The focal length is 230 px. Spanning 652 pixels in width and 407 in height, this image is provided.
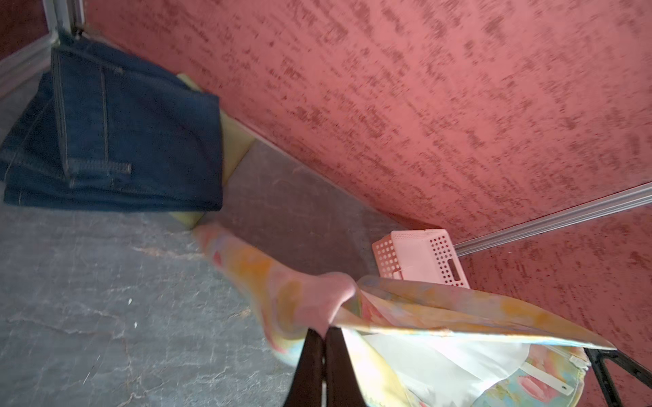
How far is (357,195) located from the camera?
0.72 metres

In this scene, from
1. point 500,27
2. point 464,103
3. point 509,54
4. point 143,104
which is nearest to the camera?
point 143,104

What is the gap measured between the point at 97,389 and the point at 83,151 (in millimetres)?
264

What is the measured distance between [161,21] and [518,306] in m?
0.62

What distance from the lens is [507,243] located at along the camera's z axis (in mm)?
794

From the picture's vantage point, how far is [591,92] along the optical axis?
413mm

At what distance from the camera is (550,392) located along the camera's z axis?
0.629 feet

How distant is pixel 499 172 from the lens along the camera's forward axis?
585mm

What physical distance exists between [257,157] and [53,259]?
0.34m

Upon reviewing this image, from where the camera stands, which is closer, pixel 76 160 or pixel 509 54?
pixel 76 160

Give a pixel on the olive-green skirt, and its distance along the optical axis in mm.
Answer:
(234,140), 470 mm

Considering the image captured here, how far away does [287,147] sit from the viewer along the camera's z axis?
600mm

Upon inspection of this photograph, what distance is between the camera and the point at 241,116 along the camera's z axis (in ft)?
1.78

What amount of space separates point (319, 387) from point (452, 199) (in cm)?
73.8

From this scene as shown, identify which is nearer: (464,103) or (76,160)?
(76,160)

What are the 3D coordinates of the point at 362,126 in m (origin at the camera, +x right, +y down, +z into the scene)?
(0.088, -0.160, 0.522)

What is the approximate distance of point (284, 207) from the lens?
0.52m

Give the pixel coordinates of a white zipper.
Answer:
[551, 380]

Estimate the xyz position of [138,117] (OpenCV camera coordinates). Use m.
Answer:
(-0.257, -0.109, 0.316)
